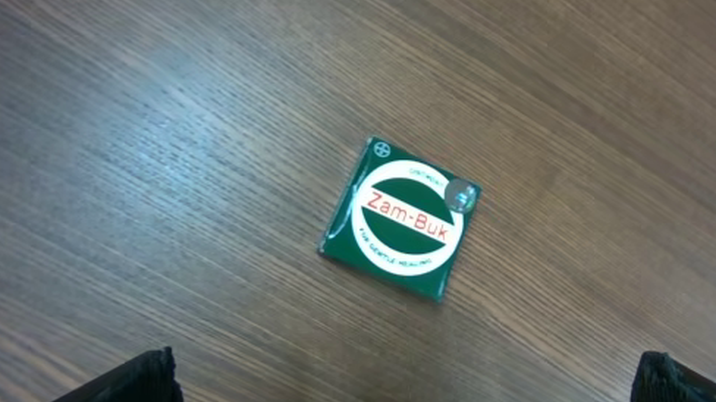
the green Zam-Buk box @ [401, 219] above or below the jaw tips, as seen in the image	above
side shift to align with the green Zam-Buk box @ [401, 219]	0.3 cm left
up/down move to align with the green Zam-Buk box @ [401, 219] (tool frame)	3.4 cm down
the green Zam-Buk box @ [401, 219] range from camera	22.9 cm
